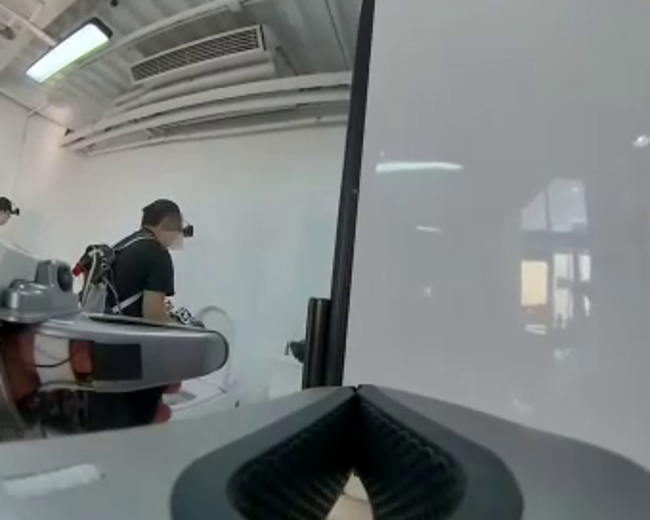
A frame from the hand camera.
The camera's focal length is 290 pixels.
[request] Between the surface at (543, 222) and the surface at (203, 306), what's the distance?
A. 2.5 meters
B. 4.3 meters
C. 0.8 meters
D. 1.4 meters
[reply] A
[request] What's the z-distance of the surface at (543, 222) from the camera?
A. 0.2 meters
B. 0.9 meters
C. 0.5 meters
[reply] A
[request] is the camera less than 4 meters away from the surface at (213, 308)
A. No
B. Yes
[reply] B
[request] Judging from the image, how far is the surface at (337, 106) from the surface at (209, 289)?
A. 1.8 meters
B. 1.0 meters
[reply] A
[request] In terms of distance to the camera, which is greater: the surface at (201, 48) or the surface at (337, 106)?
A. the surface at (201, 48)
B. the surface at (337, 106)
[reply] B
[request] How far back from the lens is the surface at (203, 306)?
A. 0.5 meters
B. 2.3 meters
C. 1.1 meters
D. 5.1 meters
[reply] B
